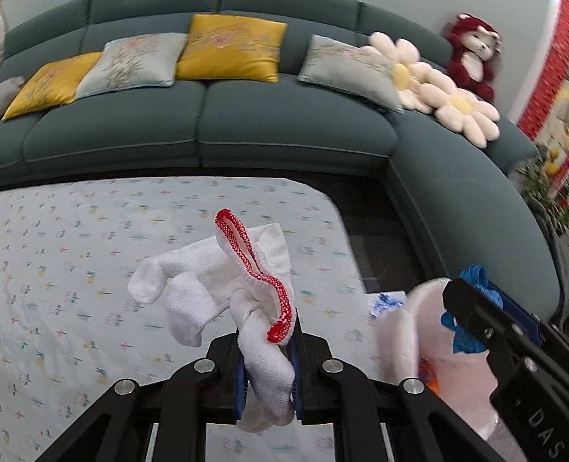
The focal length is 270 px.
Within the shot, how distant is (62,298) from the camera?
0.808 feet

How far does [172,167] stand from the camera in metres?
0.82

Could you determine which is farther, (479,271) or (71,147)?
(71,147)

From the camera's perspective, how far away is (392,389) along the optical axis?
67mm

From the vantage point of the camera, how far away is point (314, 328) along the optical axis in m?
0.30

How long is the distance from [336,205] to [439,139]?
53.6cm

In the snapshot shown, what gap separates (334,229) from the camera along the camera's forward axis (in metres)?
0.41

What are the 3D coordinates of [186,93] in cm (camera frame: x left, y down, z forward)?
(32.9, -48.5, 78.5)

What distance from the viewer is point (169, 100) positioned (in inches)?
28.90

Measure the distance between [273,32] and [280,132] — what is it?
1.879 feet

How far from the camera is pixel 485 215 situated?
620mm

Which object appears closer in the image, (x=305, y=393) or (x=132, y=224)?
(x=305, y=393)

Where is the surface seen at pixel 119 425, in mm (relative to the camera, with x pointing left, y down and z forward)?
(41, 49, 43)

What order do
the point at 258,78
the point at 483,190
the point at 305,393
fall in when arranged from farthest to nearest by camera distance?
the point at 258,78
the point at 483,190
the point at 305,393

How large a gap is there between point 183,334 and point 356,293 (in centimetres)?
27.3

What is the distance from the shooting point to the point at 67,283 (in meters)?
0.26

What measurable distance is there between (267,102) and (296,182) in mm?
475

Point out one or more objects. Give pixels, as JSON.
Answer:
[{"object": "worktop", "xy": [30, 268]}]
